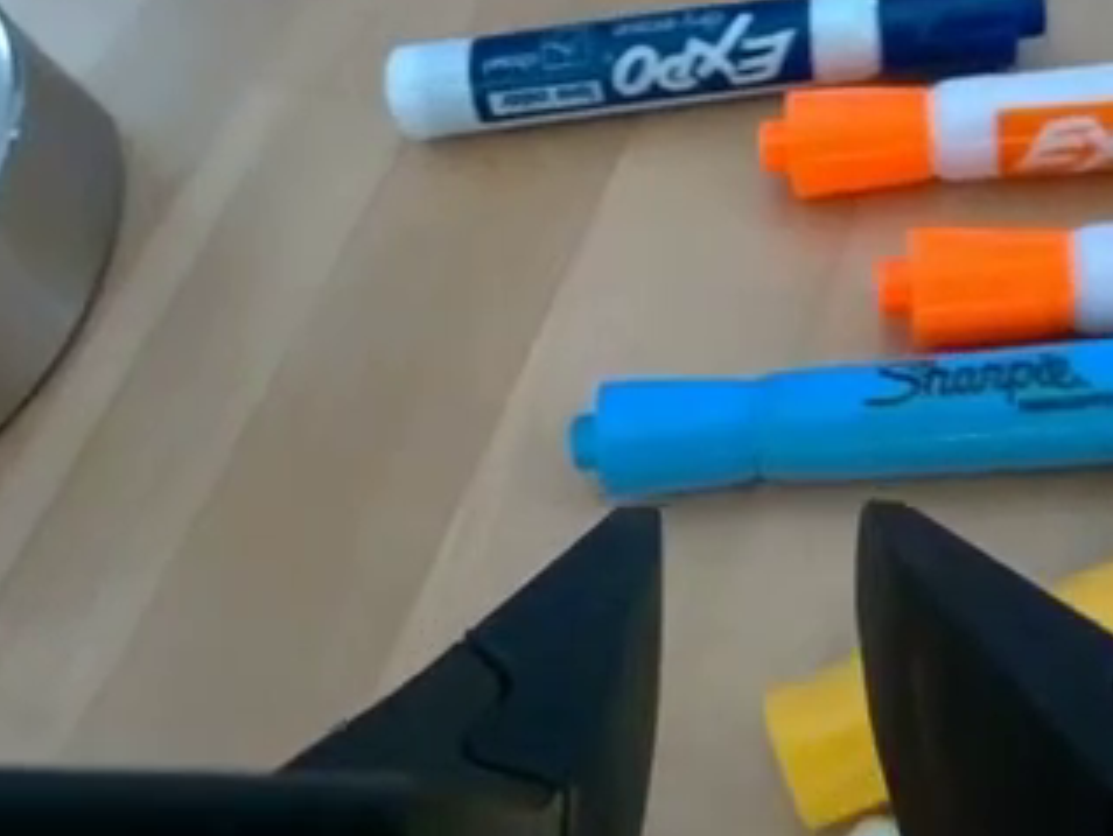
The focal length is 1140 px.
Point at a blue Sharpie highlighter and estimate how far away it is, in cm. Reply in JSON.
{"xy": [1030, 390], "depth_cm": 15.7}
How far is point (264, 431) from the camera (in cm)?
20.6
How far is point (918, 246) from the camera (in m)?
0.175
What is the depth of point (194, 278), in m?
0.229
